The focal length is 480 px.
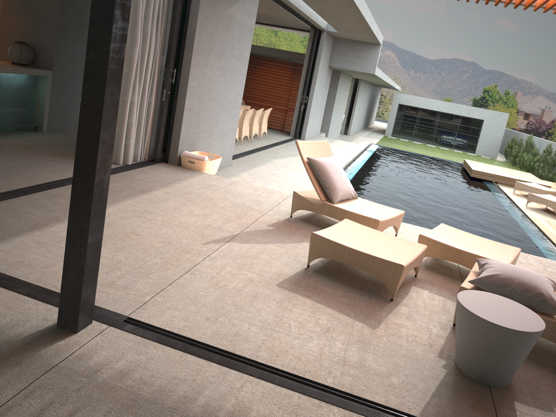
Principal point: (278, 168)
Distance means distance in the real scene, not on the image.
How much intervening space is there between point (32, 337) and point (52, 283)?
608 millimetres

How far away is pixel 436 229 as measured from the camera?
4.72 meters

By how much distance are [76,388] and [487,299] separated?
2.26m

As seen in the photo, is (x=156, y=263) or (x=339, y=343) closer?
(x=339, y=343)

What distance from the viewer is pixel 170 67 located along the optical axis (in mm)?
6282

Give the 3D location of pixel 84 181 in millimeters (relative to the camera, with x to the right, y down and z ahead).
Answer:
(-919, 64, 2278)

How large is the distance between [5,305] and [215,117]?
5268mm

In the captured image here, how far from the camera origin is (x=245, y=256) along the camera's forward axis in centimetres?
387

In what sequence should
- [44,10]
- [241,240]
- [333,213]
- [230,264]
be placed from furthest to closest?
[44,10]
[333,213]
[241,240]
[230,264]

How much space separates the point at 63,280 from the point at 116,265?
0.90 meters

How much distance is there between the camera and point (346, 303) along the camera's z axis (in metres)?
3.36

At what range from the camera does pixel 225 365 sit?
2380 mm

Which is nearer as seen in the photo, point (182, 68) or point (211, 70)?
point (182, 68)

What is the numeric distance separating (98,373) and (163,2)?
16.6ft

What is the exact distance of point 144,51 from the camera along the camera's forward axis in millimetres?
5928

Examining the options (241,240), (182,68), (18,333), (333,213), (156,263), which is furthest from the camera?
(182,68)

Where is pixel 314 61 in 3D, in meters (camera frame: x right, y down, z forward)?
(1.09, -3.16, 14.23)

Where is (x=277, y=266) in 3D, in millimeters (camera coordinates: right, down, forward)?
(-6, 775, 3793)

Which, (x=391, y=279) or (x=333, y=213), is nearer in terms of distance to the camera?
(x=391, y=279)

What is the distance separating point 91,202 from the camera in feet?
7.49

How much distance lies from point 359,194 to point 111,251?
5619 mm

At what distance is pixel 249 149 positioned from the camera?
10.8 metres

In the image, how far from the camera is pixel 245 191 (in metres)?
5.93
